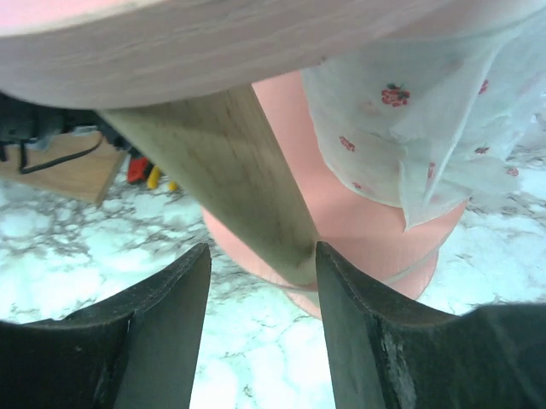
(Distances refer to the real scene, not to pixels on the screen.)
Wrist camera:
The distance of the point at [72, 283] from the point at [142, 333] is about 485mm.
Looking at the point at [195, 191] and the point at [243, 313], the camera sits closer to the point at [195, 191].
The distance from the point at [435, 119] to the point at [448, 68] is 21mm.
The scene depth at the point at [435, 119] is 115mm.
The straight-line distance between the point at [243, 313] and the point at [195, 191] is 325mm.
